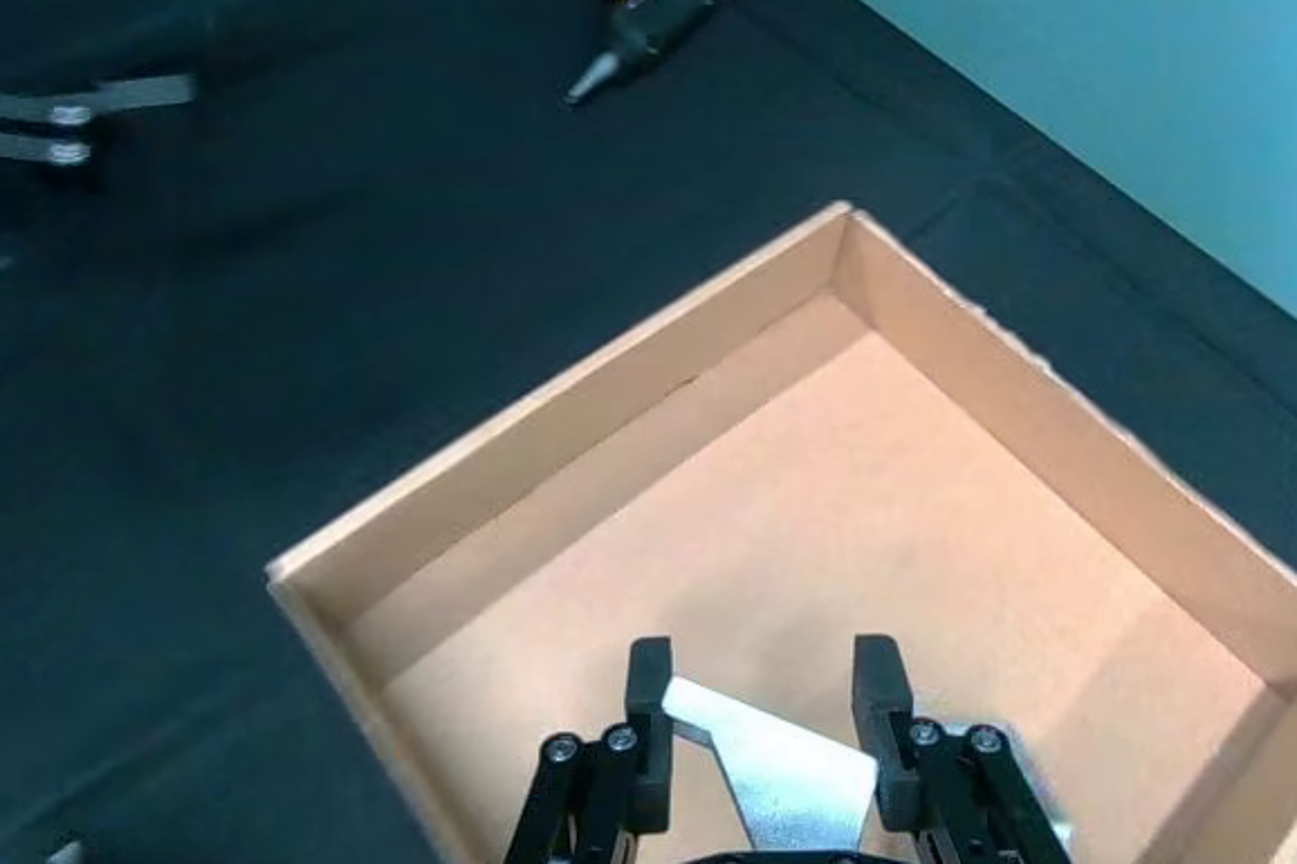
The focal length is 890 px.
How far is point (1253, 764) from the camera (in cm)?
23.7
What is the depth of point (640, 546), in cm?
26.1
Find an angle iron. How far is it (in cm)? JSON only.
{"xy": [757, 770], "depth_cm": 14.0}
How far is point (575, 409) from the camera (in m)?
0.255
